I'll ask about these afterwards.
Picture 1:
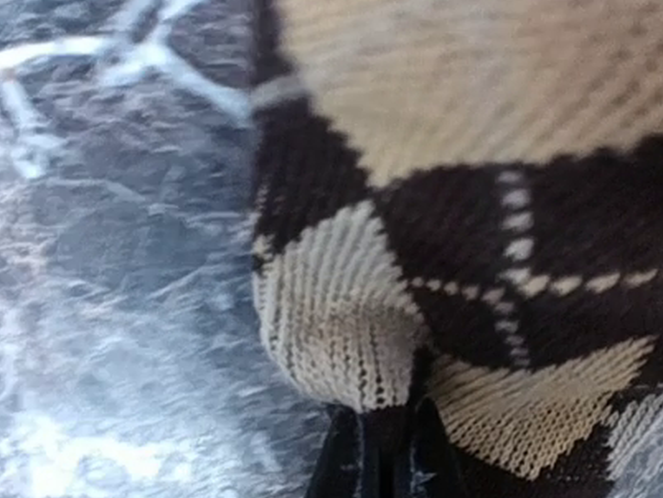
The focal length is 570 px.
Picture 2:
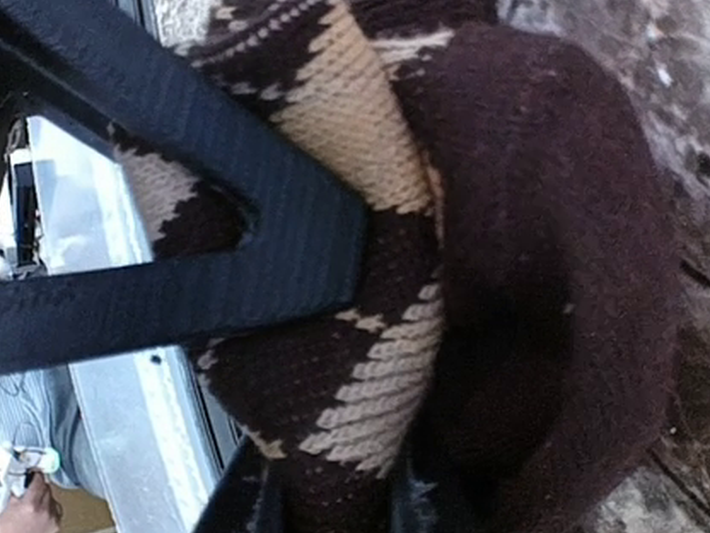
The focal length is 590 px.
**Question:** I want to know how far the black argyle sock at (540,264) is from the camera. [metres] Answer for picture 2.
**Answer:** 0.07 metres

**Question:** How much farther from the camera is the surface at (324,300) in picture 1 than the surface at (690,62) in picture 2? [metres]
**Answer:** 0.03 metres

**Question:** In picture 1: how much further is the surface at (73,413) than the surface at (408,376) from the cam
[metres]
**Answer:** 0.02 metres

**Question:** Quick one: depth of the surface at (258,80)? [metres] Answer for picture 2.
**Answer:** 0.07 metres

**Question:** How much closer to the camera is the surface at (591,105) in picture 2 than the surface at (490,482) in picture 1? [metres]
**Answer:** 0.03 metres

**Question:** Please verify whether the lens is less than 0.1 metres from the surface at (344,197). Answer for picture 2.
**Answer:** yes

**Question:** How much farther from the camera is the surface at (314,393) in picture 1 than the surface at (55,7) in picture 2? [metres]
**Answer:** 0.04 metres

